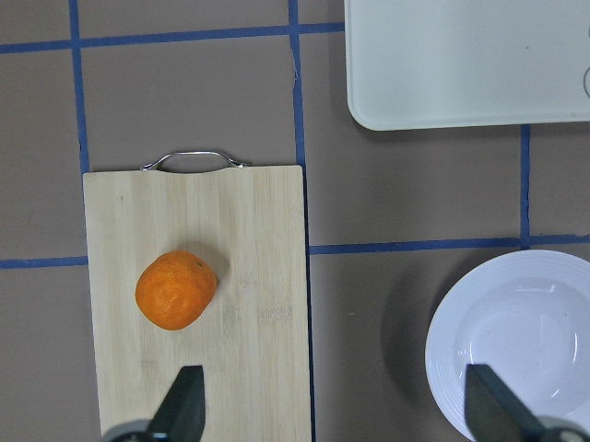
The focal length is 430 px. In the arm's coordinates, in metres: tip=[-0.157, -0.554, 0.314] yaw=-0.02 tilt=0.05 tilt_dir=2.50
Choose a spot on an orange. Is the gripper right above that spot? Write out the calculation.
Orange: pixel (176, 289)
Spot straight below the gripper: (321, 252)
Offset right in the picture ≈ -0.144 m
Offset up in the picture ≈ -0.026 m
Picture right, in the arm's axes = (cos(yaw), sin(yaw)) = (cos(-0.02), sin(-0.02)) = (1.000, -0.020)
Picture up, in the arm's axes = (-sin(yaw), cos(yaw)) = (0.020, 1.000)
Move = offset right × picture right + offset up × picture up = -0.144 × (1.000, -0.020) + (-0.026) × (0.020, 1.000) = (-0.145, -0.023) m
Goal = tip + move = (-0.157, -0.554) + (-0.145, -0.023) = (-0.302, -0.577) m
Distance to move = √((-0.145)² + (-0.023)²) = 0.147 m
Lined up (within 0.02 m)? 0.147 ≥ 0.02, so no
